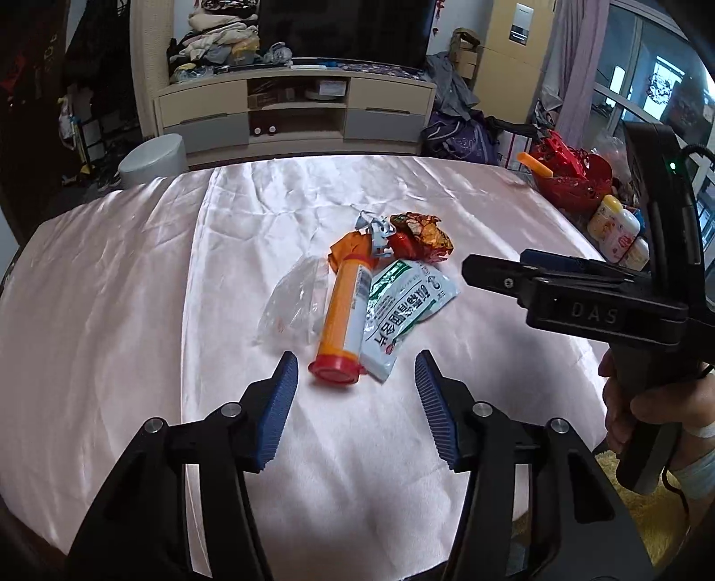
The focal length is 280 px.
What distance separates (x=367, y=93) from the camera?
1147 mm

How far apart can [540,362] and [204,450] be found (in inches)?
10.55

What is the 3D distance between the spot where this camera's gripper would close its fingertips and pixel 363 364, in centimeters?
6.6

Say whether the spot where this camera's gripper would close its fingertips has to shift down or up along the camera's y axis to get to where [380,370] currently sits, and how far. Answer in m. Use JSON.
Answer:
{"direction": "down", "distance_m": 0.024}

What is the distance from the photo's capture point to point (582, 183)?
1.234ft

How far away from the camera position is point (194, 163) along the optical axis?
115.9cm

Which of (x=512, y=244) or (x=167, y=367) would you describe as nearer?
(x=167, y=367)

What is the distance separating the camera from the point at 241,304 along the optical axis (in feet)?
0.716

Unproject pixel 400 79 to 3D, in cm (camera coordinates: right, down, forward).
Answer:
(21.7, -107.4, 111.3)

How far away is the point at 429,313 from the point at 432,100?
1.507m

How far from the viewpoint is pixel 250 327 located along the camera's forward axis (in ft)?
0.672

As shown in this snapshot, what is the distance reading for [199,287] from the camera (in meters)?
0.221

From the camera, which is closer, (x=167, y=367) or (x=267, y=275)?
(x=167, y=367)

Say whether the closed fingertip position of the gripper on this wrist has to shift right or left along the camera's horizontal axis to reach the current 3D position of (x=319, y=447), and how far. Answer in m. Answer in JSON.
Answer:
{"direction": "left", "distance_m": 0.025}

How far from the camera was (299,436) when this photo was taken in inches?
6.21

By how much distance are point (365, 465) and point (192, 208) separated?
0.337 m

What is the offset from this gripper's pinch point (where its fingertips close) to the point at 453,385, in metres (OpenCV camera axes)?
(0.034, 0.000, -0.041)

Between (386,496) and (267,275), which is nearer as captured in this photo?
(386,496)

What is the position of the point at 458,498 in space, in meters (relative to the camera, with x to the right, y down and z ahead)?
(0.068, 0.143, 0.136)

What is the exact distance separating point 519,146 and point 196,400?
1905 millimetres

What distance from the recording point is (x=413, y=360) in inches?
8.09

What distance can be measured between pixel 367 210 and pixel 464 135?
1422 millimetres

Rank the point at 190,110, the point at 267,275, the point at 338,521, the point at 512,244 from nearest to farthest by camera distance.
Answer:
1. the point at 338,521
2. the point at 267,275
3. the point at 512,244
4. the point at 190,110

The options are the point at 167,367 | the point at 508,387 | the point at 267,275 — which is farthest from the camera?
the point at 267,275

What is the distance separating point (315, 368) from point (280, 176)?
0.996 ft

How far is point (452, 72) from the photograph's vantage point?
4.105 ft

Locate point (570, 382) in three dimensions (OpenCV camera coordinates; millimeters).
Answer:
(209, 93, 200)
